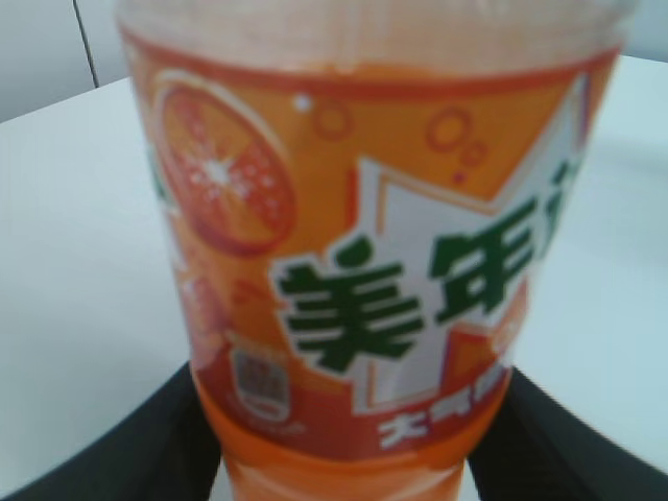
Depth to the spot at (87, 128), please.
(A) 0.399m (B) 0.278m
(A)
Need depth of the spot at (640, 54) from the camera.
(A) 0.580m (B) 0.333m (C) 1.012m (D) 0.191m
(A)
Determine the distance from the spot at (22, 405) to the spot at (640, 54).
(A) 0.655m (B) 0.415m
(A)
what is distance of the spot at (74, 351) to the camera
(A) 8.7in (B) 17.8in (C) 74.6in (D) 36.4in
(A)
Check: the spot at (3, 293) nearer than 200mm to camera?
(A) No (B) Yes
(A)
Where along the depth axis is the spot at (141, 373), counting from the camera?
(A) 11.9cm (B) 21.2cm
(B)
